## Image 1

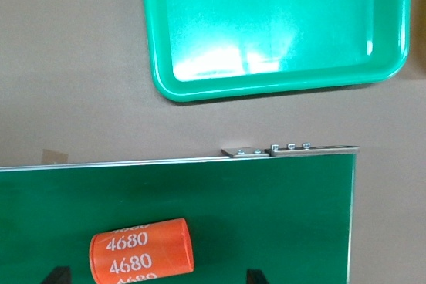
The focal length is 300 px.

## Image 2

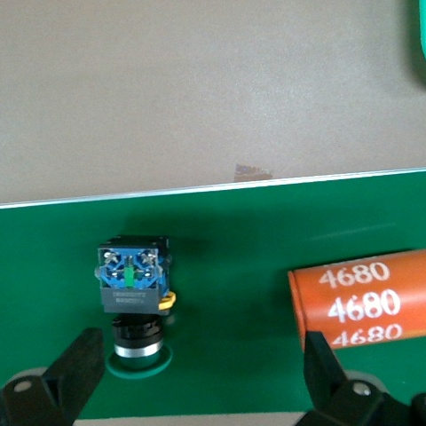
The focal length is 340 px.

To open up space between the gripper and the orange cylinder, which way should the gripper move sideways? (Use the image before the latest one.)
right
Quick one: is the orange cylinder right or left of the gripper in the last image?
right
